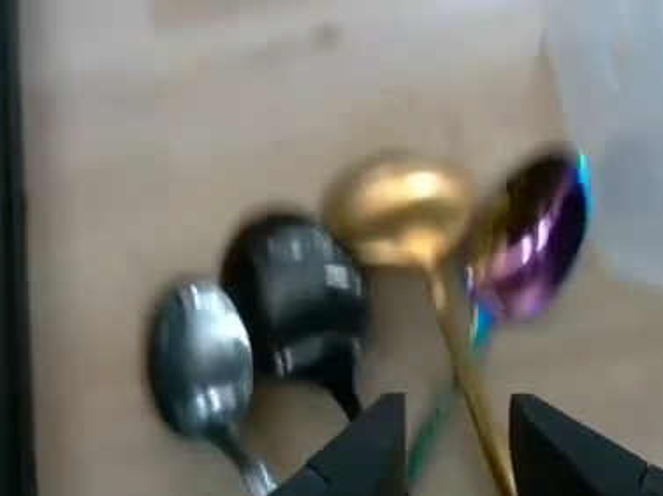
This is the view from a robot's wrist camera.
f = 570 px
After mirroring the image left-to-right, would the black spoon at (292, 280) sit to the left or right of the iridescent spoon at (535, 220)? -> right
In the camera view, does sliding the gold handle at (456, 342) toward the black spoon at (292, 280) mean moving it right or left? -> left
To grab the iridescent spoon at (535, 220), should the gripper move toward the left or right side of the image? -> right
